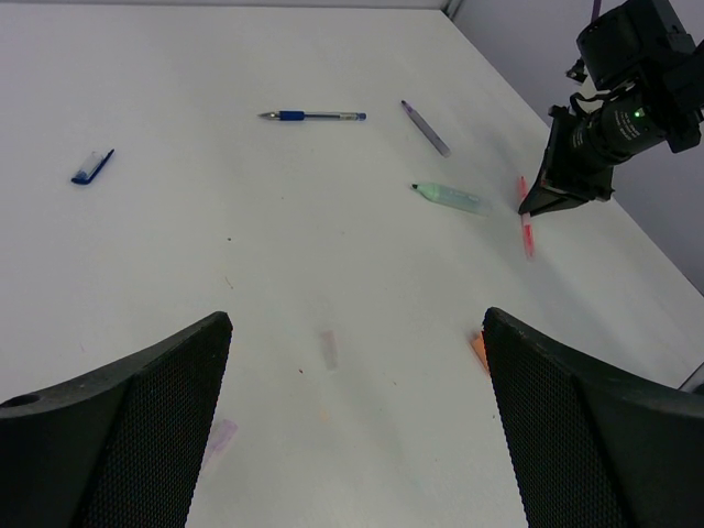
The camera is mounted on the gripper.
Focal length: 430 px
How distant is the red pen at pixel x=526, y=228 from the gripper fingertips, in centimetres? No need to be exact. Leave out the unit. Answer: 45
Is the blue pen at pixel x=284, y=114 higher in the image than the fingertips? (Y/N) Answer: Y
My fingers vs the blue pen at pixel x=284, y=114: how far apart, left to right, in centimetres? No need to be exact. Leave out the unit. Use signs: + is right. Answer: -8
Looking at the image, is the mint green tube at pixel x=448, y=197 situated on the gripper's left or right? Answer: right
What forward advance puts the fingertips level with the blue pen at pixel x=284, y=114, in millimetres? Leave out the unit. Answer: 367
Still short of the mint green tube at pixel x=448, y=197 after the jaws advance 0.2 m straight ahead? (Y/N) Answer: Y
